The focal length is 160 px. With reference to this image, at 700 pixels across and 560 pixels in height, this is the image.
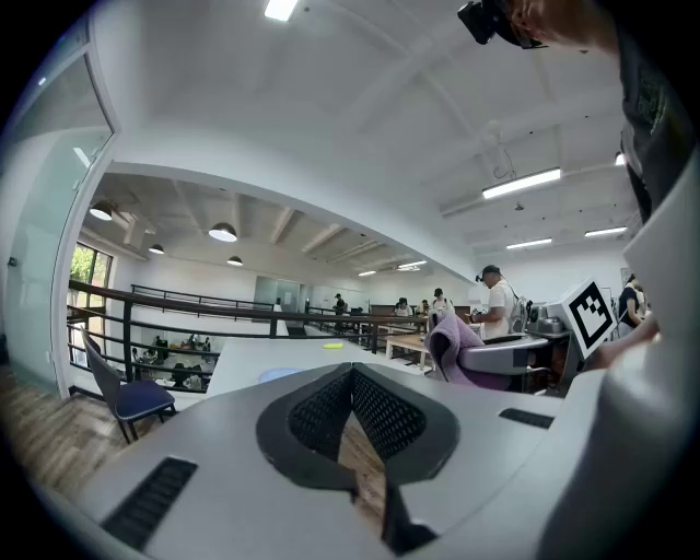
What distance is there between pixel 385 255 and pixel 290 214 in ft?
12.13

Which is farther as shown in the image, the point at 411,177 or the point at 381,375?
the point at 411,177

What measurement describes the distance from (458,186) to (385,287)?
184.06 inches

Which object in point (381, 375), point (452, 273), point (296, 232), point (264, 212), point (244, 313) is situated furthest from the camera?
point (296, 232)

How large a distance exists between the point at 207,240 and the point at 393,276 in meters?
7.57

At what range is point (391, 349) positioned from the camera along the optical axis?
6.659ft

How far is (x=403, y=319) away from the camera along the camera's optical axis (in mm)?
2486

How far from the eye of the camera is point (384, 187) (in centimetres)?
261.0

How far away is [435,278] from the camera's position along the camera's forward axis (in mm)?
6022

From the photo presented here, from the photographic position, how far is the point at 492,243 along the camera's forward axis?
14.982 ft

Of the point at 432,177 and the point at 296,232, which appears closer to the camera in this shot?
the point at 432,177

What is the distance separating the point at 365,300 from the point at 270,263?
423.3cm

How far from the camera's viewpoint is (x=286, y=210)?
4545mm

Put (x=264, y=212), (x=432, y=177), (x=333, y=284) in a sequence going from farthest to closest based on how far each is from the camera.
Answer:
(x=333, y=284) > (x=264, y=212) > (x=432, y=177)

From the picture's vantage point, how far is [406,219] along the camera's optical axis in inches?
110.89

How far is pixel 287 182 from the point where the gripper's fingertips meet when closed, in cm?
203.2

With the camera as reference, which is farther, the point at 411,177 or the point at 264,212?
the point at 264,212

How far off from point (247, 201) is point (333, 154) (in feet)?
10.97

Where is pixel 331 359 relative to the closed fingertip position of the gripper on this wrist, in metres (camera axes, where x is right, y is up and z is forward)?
(-0.121, -0.447, 0.892)

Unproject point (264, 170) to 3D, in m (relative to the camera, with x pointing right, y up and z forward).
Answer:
(-0.926, 1.212, 1.476)

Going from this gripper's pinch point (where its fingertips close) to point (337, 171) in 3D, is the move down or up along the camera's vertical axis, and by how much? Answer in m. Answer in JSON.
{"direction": "up", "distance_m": 1.603}

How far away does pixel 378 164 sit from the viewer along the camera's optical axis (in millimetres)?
2634

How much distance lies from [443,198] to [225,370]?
463.9 centimetres

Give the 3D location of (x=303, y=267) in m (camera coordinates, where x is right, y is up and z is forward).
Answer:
(-1.998, 0.616, 7.006)

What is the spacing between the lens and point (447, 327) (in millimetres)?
157

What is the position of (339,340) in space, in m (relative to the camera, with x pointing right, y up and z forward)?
(-0.105, -0.626, 1.688)

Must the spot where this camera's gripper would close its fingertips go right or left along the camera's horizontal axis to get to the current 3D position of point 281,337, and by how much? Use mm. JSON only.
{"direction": "left", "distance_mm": 644}
